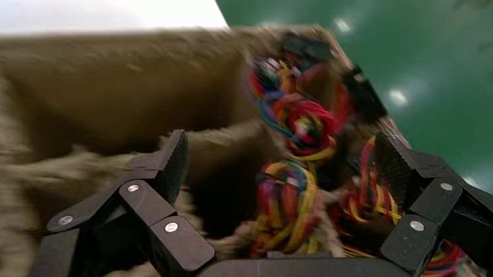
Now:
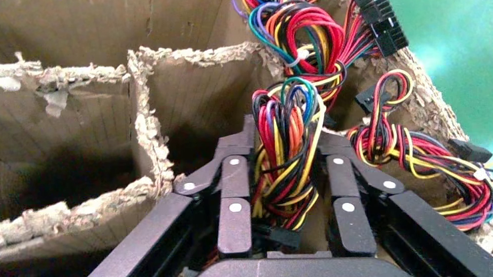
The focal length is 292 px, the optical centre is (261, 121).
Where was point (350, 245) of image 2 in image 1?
on the gripper
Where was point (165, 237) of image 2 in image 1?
on the gripper
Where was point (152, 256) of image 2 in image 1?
on the gripper
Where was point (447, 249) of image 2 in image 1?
on the gripper
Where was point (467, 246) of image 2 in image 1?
on the gripper
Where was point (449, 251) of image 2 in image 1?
on the gripper
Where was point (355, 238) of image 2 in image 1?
on the gripper
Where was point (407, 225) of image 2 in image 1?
on the gripper
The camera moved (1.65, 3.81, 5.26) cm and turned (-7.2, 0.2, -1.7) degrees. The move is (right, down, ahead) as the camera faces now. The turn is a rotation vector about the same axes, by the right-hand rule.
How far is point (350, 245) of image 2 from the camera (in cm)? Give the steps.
Match in image 1: it moves with the camera, so can't triangulate
Estimated depth ≈ 7.2 cm
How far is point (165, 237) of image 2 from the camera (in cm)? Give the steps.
Match in image 1: it moves with the camera, so can't triangulate
Estimated depth ≈ 7.7 cm
